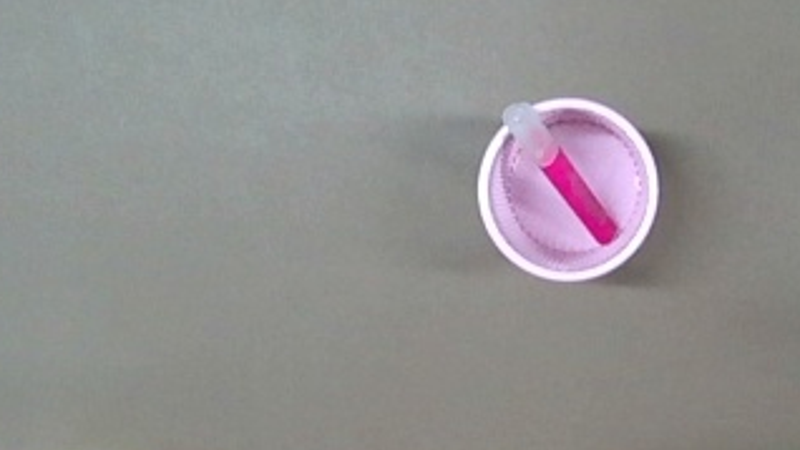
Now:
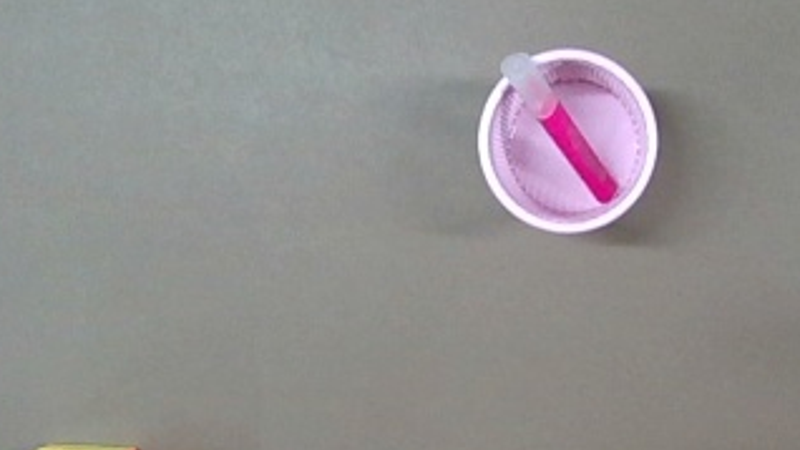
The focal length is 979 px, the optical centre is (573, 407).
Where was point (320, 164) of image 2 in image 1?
[319, 197]
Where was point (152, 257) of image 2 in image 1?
[147, 286]
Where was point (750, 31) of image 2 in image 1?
[755, 75]
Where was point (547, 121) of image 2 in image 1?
[548, 169]
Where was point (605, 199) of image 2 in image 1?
[606, 242]
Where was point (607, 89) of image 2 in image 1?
[609, 131]
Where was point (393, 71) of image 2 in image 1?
[394, 106]
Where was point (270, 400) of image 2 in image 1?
[264, 431]
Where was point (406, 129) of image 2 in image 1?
[405, 164]
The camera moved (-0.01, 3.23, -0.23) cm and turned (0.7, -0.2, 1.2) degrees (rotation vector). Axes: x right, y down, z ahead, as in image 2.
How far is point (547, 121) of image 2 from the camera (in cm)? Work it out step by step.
In image 1: (548, 169)
Lens distortion: small
With the camera's turn undone = (548, 169) rotated by (-0.7, 0.2, -1.2) degrees = (547, 182)
Disparity in y = 182 - 121 = 61 px
Pixels from centre = 182 - 407 = -225 px
Depth = (focal length · move down - pixels from centre · move ahead) / disparity = (979 · 3.23 - (-225) · (-0.23)) / 61 = (3162.17 - 51.75) / 61 = 3110.42 / 61 = 51.0 cm
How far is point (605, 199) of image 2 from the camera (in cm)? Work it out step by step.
In image 1: (606, 242)
Lens distortion: small
With the camera's turn undone = (606, 242) rotated by (-0.7, 0.2, -1.2) degrees = (606, 254)
Disparity in y = 254 - 199 = 55 px
Pixels from centre = 254 - 407 = -153 px
Depth = (focal length · move down - pixels from centre · move ahead) / disparity = (979 · 3.23 - (-153) · (-0.23)) / 55 = (3162.17 - 35.19) / 55 = 3126.98 / 55 = 56.9 cm
